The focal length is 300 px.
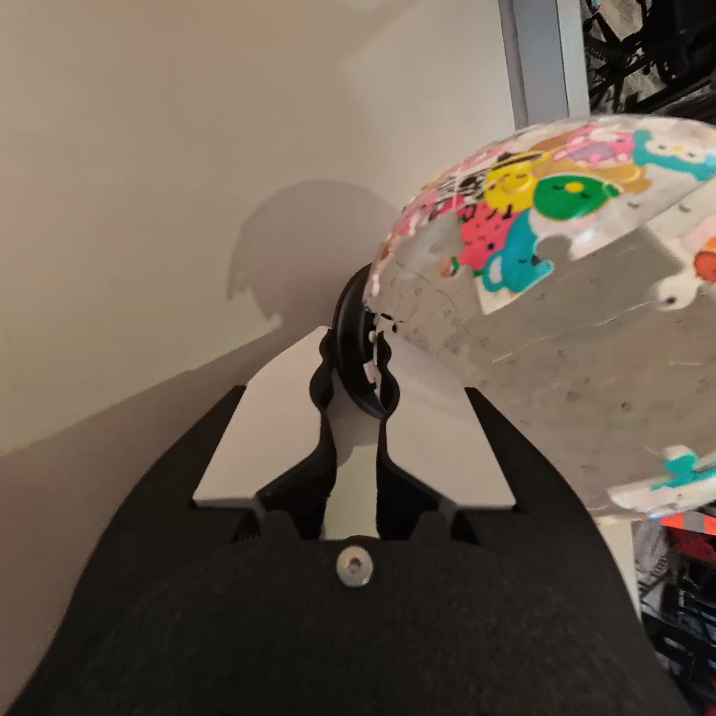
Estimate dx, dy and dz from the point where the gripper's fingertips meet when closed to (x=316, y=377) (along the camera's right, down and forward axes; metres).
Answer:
(-0.013, 0.017, -0.046)

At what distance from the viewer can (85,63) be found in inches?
3.74

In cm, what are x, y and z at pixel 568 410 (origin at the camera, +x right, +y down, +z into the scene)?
(4.6, 1.1, 6.6)

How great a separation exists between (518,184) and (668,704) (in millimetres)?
87

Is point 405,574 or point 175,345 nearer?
point 405,574

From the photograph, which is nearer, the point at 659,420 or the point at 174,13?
the point at 659,420

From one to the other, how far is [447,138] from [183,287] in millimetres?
191

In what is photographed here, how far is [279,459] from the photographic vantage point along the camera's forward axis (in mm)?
70

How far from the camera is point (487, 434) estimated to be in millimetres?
78

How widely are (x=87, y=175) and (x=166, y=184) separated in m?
0.022

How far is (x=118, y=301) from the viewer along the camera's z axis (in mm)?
100

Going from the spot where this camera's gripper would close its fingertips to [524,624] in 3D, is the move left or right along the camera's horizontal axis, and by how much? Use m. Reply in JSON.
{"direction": "right", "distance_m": 0.024}

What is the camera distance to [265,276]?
0.128 metres

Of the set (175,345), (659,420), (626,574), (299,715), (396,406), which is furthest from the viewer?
(626,574)

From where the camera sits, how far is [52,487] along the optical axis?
90 mm

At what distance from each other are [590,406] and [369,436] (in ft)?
0.361

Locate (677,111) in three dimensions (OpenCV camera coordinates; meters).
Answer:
(1.162, -0.895, 1.092)

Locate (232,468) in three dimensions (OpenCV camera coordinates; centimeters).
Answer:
(-2.8, 2.5, 6.8)

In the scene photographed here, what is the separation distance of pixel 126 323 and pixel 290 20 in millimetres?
151

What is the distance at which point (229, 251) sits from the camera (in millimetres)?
120

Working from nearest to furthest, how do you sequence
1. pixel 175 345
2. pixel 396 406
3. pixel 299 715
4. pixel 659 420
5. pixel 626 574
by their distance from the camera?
pixel 299 715
pixel 659 420
pixel 396 406
pixel 175 345
pixel 626 574

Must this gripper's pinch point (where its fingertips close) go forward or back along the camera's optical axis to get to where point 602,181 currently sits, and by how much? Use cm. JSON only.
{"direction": "back", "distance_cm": 8.6}

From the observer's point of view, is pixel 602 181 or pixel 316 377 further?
pixel 316 377

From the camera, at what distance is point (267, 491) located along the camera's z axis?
0.064 metres

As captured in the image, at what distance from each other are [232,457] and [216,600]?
0.030 metres

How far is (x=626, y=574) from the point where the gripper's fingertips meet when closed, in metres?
0.536

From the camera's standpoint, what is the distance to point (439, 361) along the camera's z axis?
0.284 ft
